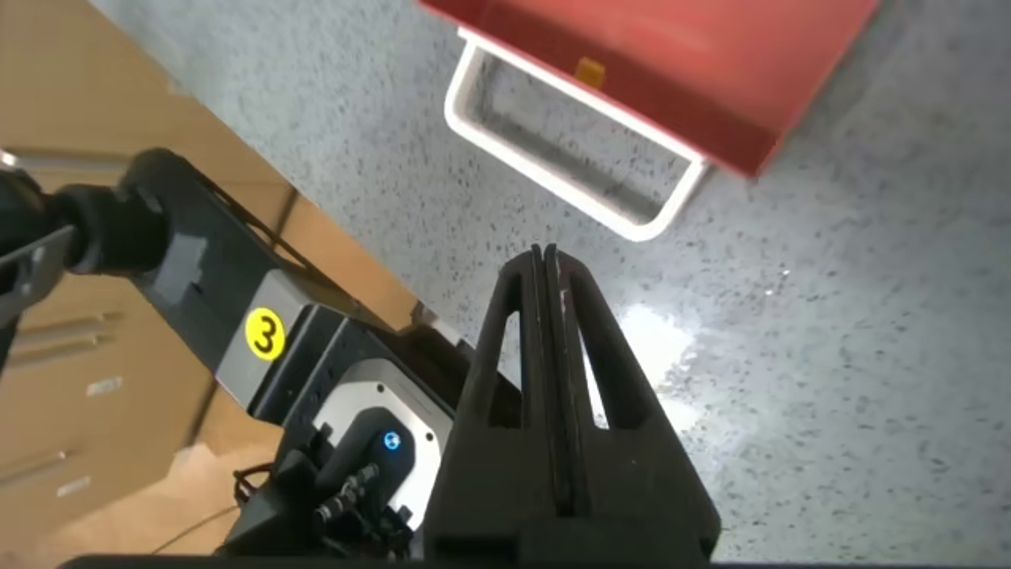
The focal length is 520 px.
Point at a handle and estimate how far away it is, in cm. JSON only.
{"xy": [588, 198], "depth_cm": 27.9}
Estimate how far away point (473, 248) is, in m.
0.347
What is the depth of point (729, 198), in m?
0.271
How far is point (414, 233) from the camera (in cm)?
36.6
